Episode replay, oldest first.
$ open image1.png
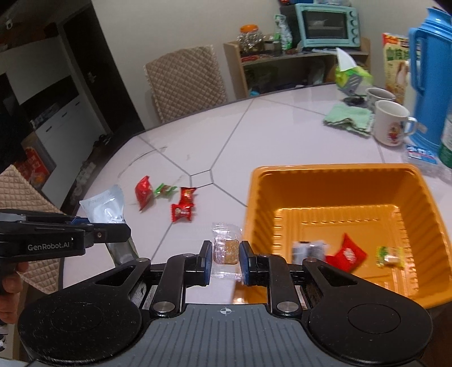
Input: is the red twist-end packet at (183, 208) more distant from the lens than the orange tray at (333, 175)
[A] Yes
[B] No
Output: A
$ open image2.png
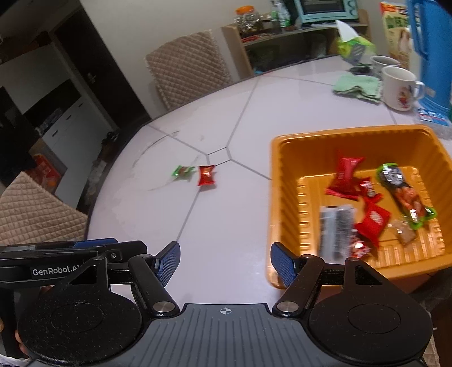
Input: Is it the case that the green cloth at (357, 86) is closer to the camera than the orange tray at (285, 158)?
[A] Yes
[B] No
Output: B
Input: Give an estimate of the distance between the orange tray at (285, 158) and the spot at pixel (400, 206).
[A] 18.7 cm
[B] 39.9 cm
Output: A
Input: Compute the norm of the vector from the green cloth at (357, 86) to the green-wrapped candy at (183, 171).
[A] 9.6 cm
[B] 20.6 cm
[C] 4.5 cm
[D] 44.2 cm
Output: D
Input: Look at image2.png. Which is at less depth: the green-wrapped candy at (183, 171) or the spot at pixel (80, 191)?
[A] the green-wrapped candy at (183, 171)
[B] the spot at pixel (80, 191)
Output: A
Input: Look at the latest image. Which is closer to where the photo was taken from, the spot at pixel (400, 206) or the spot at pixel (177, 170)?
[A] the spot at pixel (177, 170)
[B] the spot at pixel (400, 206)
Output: B
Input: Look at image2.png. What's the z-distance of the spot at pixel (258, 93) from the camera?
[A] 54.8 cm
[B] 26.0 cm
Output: A
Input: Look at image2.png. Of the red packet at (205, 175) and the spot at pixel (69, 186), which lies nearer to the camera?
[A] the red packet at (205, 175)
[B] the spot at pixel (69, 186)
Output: A
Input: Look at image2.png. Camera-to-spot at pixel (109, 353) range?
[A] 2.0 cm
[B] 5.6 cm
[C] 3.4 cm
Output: C
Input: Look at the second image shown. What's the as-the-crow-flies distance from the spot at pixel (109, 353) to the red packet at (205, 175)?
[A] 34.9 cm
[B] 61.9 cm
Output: A
